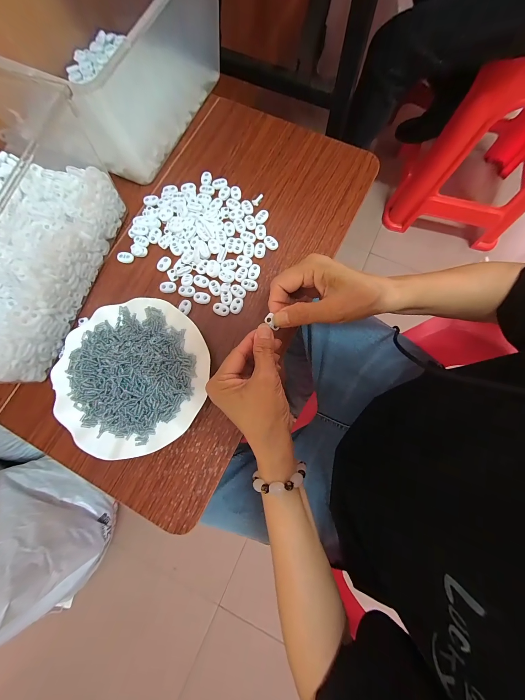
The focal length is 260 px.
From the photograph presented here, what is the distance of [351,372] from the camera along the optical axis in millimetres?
447

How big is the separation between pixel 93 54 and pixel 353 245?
78.6cm

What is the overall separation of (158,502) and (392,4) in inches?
62.30

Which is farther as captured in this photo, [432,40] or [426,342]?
[432,40]

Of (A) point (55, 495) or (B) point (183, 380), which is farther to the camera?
(A) point (55, 495)

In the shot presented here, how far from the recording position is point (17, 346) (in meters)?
0.286

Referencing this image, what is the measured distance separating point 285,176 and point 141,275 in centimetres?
26.0

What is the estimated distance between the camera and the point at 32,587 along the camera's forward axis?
1.458ft

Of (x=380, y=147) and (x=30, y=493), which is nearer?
(x=30, y=493)

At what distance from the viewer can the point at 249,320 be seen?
0.348m

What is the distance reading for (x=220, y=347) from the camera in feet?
1.103

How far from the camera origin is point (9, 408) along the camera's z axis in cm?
33.7

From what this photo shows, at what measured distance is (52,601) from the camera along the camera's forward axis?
0.523 m

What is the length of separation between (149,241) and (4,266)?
170 mm

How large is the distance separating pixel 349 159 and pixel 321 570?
0.521m

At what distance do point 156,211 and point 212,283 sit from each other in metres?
0.139

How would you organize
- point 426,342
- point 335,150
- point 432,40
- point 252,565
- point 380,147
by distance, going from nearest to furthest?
point 335,150 < point 426,342 < point 432,40 < point 252,565 < point 380,147

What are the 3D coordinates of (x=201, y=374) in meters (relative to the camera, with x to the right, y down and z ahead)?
(-0.073, 0.029, 0.315)

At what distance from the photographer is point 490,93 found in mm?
614

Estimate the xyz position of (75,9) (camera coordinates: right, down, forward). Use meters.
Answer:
(-0.317, -0.577, 0.441)

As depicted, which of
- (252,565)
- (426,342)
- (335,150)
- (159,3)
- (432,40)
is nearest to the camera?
(159,3)

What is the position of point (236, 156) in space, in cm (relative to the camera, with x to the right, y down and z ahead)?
(-4.1, -30.1, 40.5)

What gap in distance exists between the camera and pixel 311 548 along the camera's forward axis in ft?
0.792
